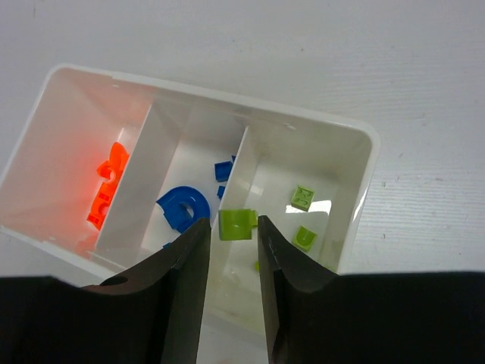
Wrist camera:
### If a robot that mixes up left and right were told to grab the one on the right in this view, which of the small blue cube at 223,168 or the small curved orange lego at 103,197 would it grab?
the small curved orange lego

### Starting above the small blue cube at 223,168, does the gripper need to move right in the image to reach the small curved orange lego at 103,197?
no

